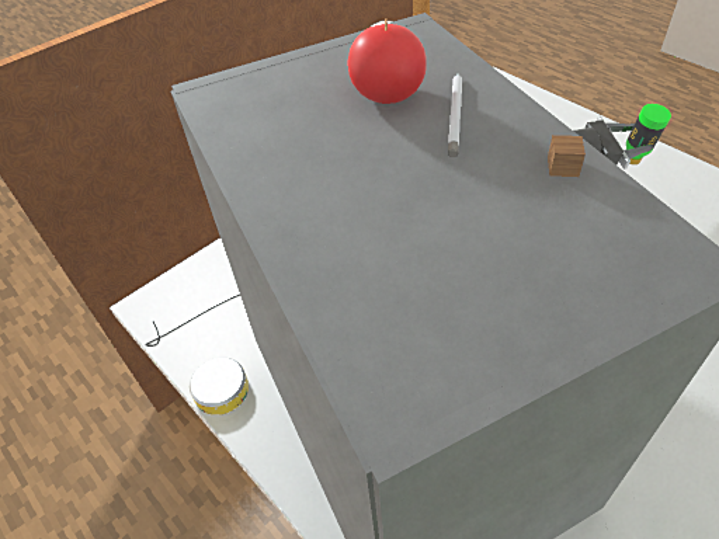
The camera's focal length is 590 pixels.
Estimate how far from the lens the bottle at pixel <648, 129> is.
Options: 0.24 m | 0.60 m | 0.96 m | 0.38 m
0.96 m
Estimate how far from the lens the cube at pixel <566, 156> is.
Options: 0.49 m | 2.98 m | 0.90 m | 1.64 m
0.49 m
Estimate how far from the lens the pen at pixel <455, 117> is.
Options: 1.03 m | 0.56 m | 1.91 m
0.56 m
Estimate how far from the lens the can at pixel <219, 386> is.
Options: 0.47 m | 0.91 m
0.91 m
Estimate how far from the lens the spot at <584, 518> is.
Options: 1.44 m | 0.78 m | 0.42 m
0.78 m
